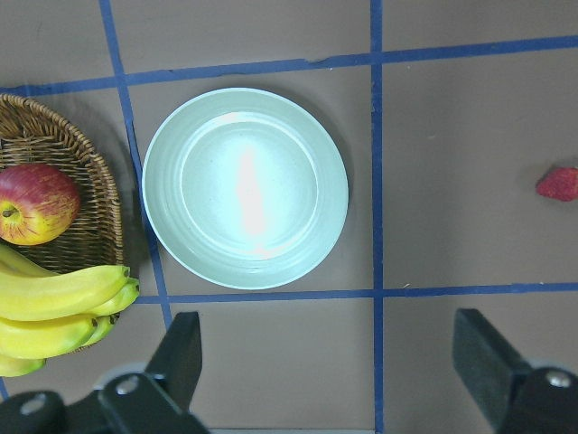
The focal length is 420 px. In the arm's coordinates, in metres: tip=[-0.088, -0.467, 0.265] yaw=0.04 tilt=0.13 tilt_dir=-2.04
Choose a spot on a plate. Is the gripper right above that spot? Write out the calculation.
Plate: pixel (246, 193)
Where the gripper would land: (330, 173)
Gap right in the image: about -0.083 m
Gap up in the image: about -0.022 m
Image right, in the arm's axes = (cos(yaw), sin(yaw)) = (cos(0.04), sin(0.04)) = (0.999, 0.040)
Image up, in the arm's axes = (-sin(yaw), cos(yaw)) = (-0.040, 0.999)
Move = gap right * image right + gap up * image up = -0.083 * (0.999, 0.040) + (-0.022) * (-0.040, 0.999) = (-0.082, -0.025) m
New position = tip + move = (-0.088, -0.467) + (-0.082, -0.025) = (-0.170, -0.492) m
Length of the move = sqrt((-0.082)^2 + (-0.025)^2) = 0.086 m
Lined up (within 0.02 m)? 0.086 >= 0.02, so no
